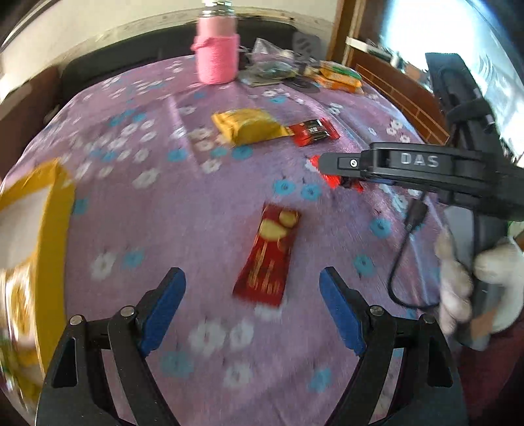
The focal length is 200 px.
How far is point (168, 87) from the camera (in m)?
0.323
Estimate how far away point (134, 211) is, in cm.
16.3
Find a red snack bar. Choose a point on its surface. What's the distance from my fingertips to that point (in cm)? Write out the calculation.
Where the fingertips would meet: pixel (251, 267), depth ≈ 13.1 cm
Red snack bar: pixel (269, 256), depth ≈ 14.8 cm
Forward = object depth − fingertip depth = 14.8 − 13.1 = 1.7 cm
Right of the fingertips ≈ 1.3 cm
Down from the fingertips ≈ -0.4 cm
Total distance = √(forward² + right² + down²) = √(1.7² + 1.3² + (-0.4)²) = 2.2 cm
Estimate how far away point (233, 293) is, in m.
0.134
